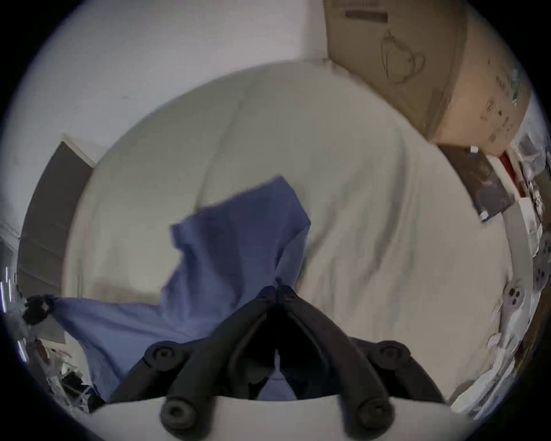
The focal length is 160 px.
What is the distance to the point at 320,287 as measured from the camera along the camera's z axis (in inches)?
5.58

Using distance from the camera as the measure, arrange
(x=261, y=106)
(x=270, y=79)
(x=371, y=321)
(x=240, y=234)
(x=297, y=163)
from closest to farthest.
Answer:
1. (x=371, y=321)
2. (x=240, y=234)
3. (x=297, y=163)
4. (x=261, y=106)
5. (x=270, y=79)

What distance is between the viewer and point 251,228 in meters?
0.173

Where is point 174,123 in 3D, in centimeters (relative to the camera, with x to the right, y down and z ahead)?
(-28.8, -27.7, 35.5)

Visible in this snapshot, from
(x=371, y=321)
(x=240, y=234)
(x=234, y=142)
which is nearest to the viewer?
(x=371, y=321)

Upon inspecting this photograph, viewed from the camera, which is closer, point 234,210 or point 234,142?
point 234,210

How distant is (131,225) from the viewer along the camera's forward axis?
9.12 inches

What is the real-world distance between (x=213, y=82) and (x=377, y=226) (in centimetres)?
73.0

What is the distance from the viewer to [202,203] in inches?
8.16

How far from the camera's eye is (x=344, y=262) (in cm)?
14.6

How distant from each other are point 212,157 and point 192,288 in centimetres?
19.9

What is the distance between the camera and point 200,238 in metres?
0.171

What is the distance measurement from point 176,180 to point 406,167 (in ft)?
1.178

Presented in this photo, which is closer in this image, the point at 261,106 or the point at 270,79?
the point at 261,106

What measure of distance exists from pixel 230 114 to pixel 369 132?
26.9cm

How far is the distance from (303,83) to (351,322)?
0.468m

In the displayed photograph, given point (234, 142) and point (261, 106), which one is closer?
point (234, 142)

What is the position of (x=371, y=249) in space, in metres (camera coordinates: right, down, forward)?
(0.097, 0.029, 0.144)

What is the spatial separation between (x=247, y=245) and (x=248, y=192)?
6.5cm

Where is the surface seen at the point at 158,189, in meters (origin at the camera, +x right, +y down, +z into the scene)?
(-0.213, -0.058, 0.246)

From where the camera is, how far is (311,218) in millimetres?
169

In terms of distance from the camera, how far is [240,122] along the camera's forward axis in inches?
10.54

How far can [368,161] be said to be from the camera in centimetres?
18.4
